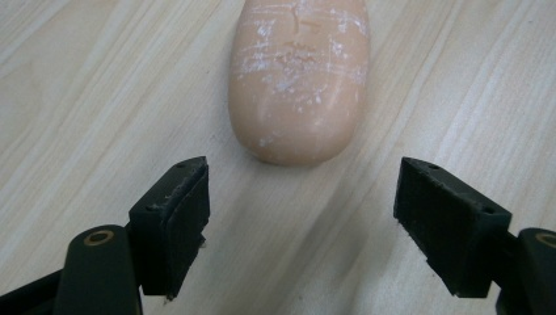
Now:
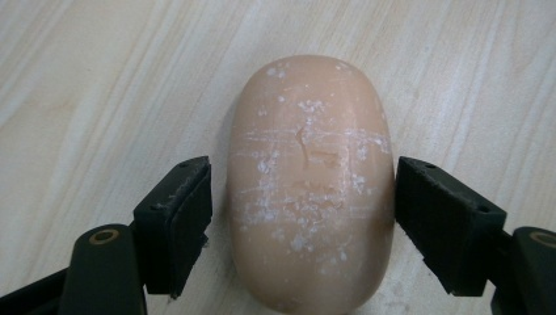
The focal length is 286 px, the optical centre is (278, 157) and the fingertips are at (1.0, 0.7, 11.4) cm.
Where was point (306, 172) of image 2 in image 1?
[295, 36]
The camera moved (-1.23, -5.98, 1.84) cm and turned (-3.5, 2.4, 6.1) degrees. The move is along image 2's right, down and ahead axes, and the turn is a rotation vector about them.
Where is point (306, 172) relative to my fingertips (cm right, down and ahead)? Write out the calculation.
Same point in image 1: (295, 36)
Lens distortion: small
With the camera's turn undone = (295, 36) rotated by (3.5, -2.4, -6.1) degrees = (269, 14)
Shift in y = 14 - 172 = -158 px
Pixels from centre = 14 - 157 = -143 px
Depth = (focal length * move down - pixels from centre * move ahead) / shift = (286 * (-5.98) - (-143) * 1.84) / (-158) = (-1710.28 - (-263.12)) / (-158) = -1447.16 / (-158) = 9.2 cm
Right of the camera = (x - centre x) * depth / focal length = (306 - 278) * 9.2 / 286 = 0.9 cm
Down from the camera = (y - centre y) * depth / focal length = (172 - 157) * 9.2 / 286 = 0.5 cm
Offset = (right, down, depth) - fingertips = (0.9, 0.5, 9.2) - (1.0, 0.7, 11.4) = (-0.1, -0.2, -2.2) cm
Between the fingers? yes
